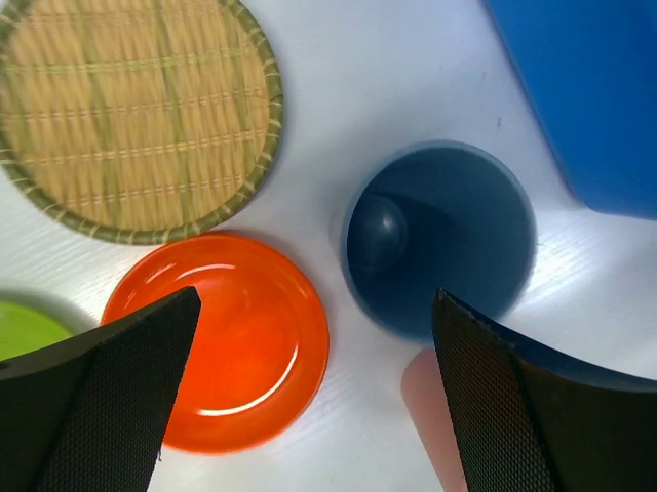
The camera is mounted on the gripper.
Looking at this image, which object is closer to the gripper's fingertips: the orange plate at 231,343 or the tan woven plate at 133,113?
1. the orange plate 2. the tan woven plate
1. the orange plate
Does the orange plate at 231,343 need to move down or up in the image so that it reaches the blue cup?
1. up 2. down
1. up
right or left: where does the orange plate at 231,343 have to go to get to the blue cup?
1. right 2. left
1. right
